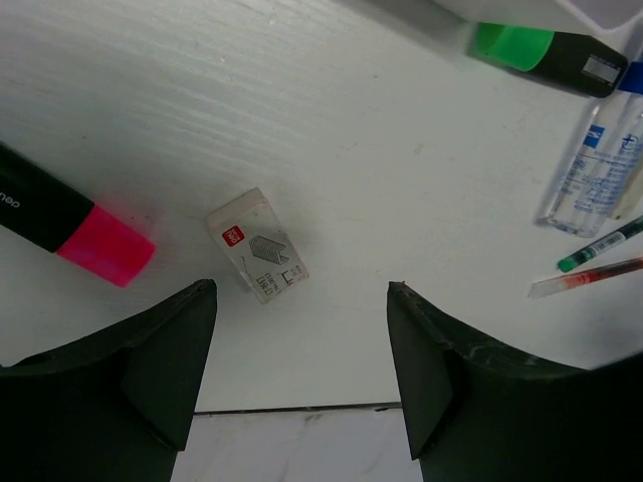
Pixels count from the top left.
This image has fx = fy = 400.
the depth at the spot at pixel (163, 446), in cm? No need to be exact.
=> Approximately 10 centimetres
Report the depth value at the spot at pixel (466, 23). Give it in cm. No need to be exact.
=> Approximately 19 centimetres
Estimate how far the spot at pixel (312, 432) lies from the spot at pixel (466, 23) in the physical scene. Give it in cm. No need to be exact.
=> Approximately 30 centimetres
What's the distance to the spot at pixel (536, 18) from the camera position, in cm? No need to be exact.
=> Approximately 14 centimetres
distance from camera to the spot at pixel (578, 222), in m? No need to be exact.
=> Approximately 0.26 metres
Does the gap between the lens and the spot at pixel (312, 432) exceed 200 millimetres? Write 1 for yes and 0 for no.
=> 1
